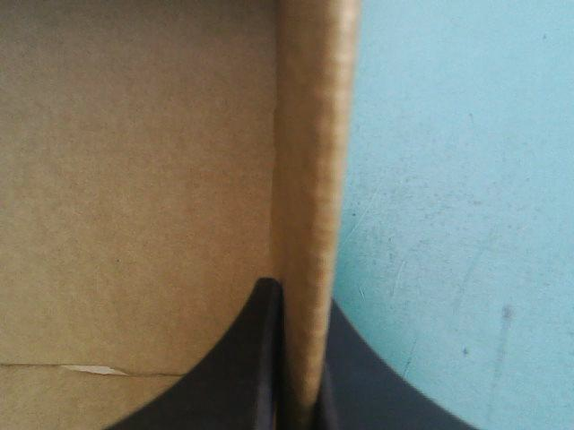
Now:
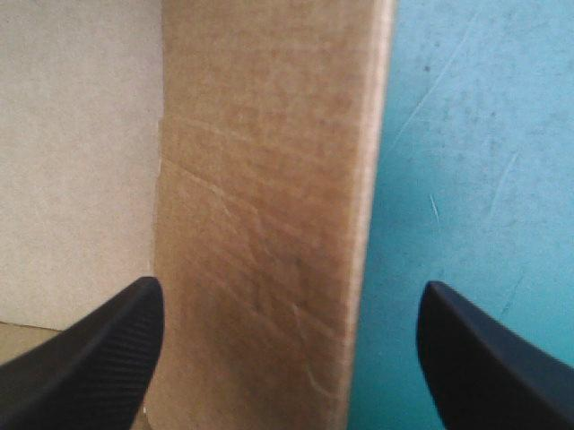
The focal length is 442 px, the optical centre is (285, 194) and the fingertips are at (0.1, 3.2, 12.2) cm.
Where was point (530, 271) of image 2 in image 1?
[420, 335]
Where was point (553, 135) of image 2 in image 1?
[423, 251]
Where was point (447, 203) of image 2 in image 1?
[369, 289]
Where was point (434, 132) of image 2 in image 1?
[359, 247]
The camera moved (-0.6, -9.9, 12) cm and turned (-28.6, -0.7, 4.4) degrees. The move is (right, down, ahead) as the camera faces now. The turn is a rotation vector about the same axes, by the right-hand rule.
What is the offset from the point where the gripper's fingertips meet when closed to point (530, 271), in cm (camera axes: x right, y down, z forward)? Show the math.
Match in image 1: (420, 335)
Lens distortion: small
With the camera's turn undone = (420, 335) rotated by (28.6, 0.7, -4.4) degrees = (424, 98)
Shift in y = 98 - 271 = -173 px
Pixels from centre = 98 - 194 = -96 px
Depth = (focal length · move down - pixels from centre · move ahead) / shift = (442 · (-9.9) - (-96) · 12) / (-173) = (-4375.8 - (-1152)) / (-173) = -3223.8 / (-173) = 18.6 cm
Right of the camera ≈ 10.1 cm
Down from the camera ≈ 3.3 cm
From the fingertips = (right, down, depth) - fingertips = (10.1, 3.3, 18.6) - (0.1, 3.2, 12.2) = (10.0, 0.1, 6.4) cm
If I closed now, would that point be between the fingertips? no
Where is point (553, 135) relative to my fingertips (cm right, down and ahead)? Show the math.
Match in image 1: (423, 251)
Lens distortion: small
With the camera's turn undone = (423, 251) rotated by (28.6, 0.7, -4.4) degrees = (434, 10)
Shift in y = 10 - 135 = -125 px
Pixels from centre = 10 - 194 = -184 px
Depth = (focal length · move down - pixels from centre · move ahead) / shift = (442 · (-9.9) - (-184) · 12) / (-125) = (-4375.8 - (-2208)) / (-125) = -2167.8 / (-125) = 17.3 cm
Right of the camera ≈ 10.3 cm
Down from the camera ≈ -2.3 cm
From the fingertips = (right, down, depth) - fingertips = (10.3, -2.3, 17.3) - (0.1, 3.2, 12.2) = (10.2, -5.5, 5.1) cm
If I closed now, would that point be between the fingertips? no
